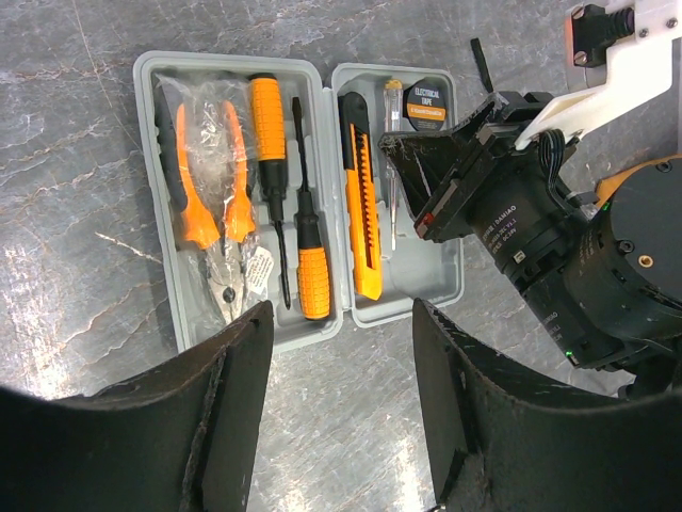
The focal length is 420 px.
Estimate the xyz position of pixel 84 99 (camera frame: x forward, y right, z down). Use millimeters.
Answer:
(244, -155, -93)

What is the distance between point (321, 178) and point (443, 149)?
0.088m

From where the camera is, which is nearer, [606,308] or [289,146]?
[606,308]

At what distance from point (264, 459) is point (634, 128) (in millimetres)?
598

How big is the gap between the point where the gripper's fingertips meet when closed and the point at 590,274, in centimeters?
11.2

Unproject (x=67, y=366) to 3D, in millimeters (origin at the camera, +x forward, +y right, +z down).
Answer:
(255, -172, 67)

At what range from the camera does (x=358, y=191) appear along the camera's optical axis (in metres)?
0.318

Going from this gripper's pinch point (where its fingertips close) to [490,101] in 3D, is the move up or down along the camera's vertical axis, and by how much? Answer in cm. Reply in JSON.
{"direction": "up", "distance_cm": 10.2}

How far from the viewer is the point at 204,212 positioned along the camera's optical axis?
262 millimetres

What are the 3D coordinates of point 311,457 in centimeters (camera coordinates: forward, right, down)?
(35.0, -3.0, 16.8)

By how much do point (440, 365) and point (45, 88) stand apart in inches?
10.45

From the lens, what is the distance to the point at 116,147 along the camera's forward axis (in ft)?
0.838

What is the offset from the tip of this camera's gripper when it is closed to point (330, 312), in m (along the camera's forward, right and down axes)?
(0.174, -0.011, 0.022)

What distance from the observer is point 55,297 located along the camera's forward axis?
0.248 metres

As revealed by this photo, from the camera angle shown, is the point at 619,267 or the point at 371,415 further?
the point at 371,415

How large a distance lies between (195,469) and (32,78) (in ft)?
0.847

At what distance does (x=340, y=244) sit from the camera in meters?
0.317

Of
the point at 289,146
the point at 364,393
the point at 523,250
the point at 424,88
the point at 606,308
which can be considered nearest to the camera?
the point at 606,308

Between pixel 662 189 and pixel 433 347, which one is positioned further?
pixel 662 189

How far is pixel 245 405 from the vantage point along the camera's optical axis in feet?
0.351

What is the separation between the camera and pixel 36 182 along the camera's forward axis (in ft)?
0.779

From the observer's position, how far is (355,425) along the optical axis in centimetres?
36.9

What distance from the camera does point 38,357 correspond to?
0.247 metres

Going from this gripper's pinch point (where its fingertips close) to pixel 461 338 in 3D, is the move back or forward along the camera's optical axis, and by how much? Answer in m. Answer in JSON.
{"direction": "back", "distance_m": 0.042}

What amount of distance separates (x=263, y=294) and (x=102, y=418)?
24.6 cm

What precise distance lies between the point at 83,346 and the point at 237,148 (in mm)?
156

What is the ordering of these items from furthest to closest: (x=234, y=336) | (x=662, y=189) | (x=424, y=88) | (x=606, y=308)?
(x=424, y=88)
(x=606, y=308)
(x=662, y=189)
(x=234, y=336)
